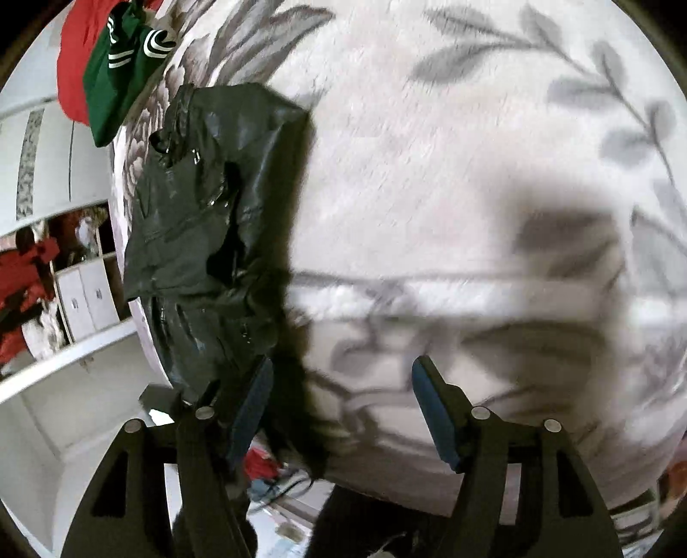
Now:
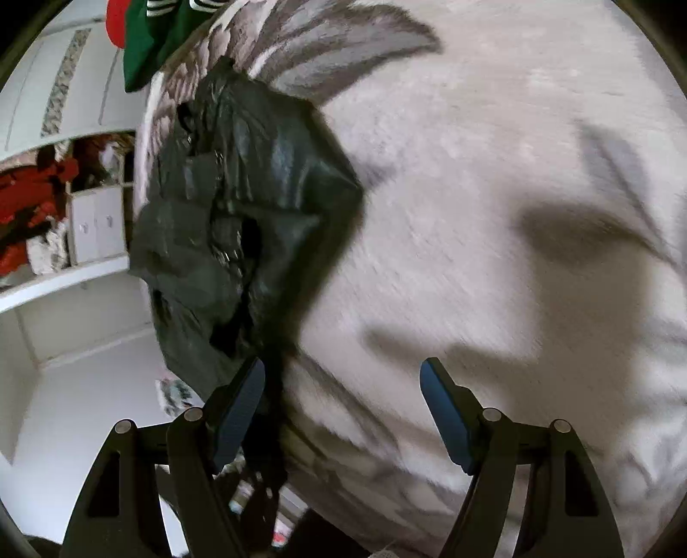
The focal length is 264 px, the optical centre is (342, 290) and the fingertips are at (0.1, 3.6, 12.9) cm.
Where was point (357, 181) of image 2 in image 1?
[303, 108]
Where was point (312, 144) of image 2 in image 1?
[266, 98]
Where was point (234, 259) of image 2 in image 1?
[221, 194]
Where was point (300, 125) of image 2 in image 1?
[257, 93]
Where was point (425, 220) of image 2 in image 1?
[356, 106]
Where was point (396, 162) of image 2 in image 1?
[325, 85]
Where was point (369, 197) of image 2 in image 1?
[313, 113]
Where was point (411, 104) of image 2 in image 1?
[325, 51]
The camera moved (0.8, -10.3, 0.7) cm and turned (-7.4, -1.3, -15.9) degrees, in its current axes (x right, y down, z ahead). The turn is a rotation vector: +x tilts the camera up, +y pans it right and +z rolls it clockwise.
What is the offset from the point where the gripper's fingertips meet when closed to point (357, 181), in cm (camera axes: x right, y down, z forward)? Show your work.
In image 1: (303, 108)
Lens distortion: too large to triangulate
Estimated depth ≈ 14.5 cm
Right of the camera ≈ 0.9 cm
Down from the camera ≈ -6.4 cm
Offset = (right, down, depth) - fingertips = (0.9, -6.4, 14.5) - (0.1, 3.6, 12.9) = (0.8, -10.0, 1.6) cm
Would closing now pinch that exact spot? no
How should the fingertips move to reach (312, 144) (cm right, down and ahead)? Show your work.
In image 1: (266, 98)
Lens distortion: too large to triangulate
Estimated depth ≈ 14.2 cm
Right of the camera ≈ -1.8 cm
Down from the camera ≈ -8.9 cm
Offset = (right, down, depth) - fingertips = (-1.8, -8.9, 14.2) - (0.1, 3.6, 12.9) = (-1.9, -12.5, 1.3) cm
Would closing now pinch that exact spot? no
